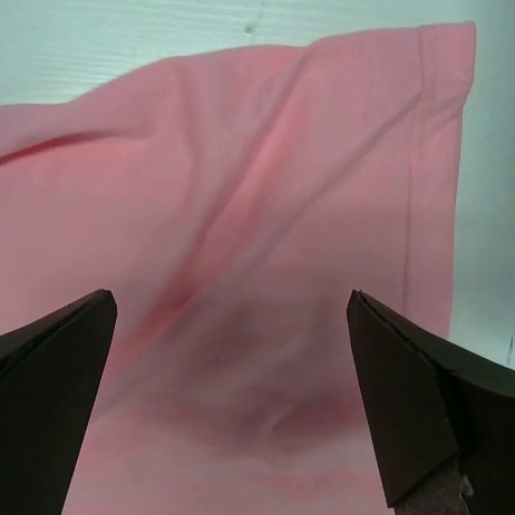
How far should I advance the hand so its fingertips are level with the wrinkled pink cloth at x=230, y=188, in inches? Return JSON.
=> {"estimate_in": 2.8}
